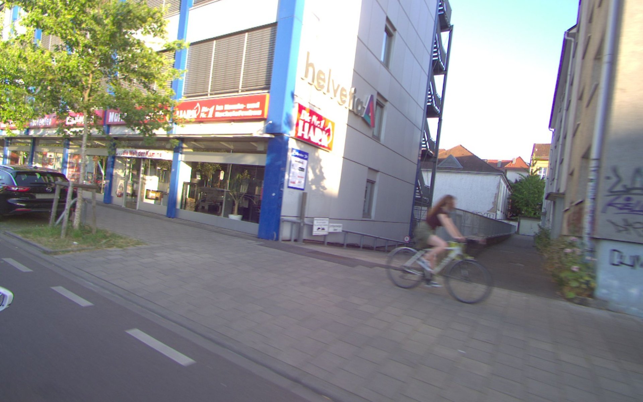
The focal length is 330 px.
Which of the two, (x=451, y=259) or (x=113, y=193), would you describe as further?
(x=113, y=193)

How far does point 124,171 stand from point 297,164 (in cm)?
1044

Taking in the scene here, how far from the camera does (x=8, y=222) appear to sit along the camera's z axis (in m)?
9.02

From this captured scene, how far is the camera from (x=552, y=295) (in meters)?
6.59

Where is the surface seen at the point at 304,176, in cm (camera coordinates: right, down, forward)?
(-61, -106, 1080)

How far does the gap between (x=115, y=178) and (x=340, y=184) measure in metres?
11.0

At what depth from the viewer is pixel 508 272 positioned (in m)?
8.99

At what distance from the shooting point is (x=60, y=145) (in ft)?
72.8

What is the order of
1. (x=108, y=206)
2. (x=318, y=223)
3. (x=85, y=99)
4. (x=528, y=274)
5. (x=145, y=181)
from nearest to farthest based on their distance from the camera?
(x=85, y=99) < (x=528, y=274) < (x=318, y=223) < (x=108, y=206) < (x=145, y=181)

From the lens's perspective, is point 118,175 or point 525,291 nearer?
point 525,291

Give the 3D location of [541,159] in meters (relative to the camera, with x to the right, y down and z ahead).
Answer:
(45.85, -10.26, 69.30)

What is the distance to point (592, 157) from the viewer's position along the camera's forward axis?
771 centimetres

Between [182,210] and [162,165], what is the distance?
242 inches

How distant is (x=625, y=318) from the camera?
18.1 ft

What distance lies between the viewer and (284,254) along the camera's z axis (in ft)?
26.5

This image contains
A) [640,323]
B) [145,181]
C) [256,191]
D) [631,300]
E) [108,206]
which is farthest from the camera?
[145,181]

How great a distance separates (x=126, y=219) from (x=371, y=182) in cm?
1022

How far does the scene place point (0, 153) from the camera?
27225mm

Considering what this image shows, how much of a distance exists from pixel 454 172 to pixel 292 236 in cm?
4706

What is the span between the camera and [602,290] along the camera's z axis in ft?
19.4

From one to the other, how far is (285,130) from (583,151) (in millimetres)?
8585

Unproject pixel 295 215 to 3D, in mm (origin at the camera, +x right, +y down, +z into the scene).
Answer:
(-898, 181, 10672)

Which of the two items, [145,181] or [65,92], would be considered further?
[145,181]
